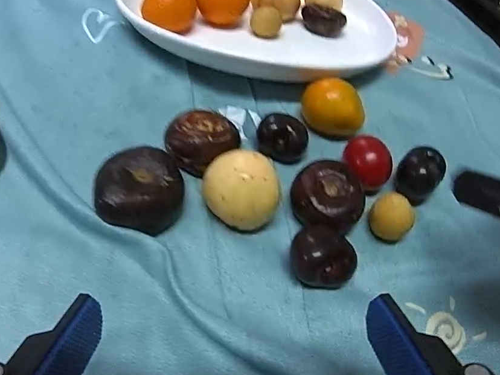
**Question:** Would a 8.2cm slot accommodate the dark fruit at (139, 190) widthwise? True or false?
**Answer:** True.

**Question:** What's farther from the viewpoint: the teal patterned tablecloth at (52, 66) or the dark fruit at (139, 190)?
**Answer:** teal patterned tablecloth

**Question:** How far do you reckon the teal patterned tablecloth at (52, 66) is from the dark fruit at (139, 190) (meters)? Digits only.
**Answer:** 0.157

